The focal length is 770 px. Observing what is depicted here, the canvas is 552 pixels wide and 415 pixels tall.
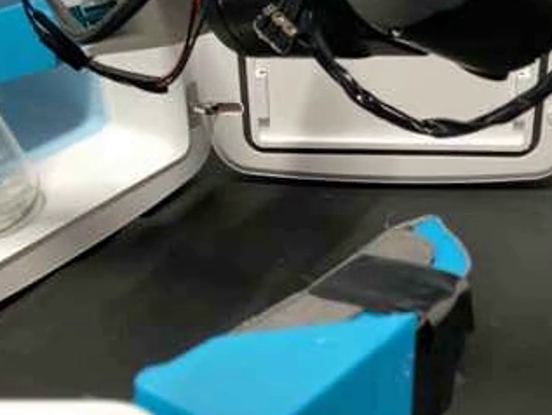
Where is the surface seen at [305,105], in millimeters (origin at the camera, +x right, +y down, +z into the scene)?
(21, -73, 549)

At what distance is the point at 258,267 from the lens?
480 millimetres

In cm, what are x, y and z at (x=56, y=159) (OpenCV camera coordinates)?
(-15.6, -3.5, 56.7)

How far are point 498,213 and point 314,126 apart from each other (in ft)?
0.47

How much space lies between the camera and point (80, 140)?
59.2 cm

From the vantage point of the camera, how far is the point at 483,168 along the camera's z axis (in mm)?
537

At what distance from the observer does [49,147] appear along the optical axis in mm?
585

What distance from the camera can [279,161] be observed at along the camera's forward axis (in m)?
0.56

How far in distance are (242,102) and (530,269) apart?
22.7 cm

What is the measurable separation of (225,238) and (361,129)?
12.6 cm

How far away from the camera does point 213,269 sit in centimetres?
48.2

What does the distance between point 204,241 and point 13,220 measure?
0.379 ft

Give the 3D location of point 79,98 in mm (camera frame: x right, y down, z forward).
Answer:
(-153, -85, 615)

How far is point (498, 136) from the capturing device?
1.737 ft

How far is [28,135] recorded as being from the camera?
60.8 centimetres

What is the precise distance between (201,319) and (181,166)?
15.9cm

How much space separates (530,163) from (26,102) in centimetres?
40.2

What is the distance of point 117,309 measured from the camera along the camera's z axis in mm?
452
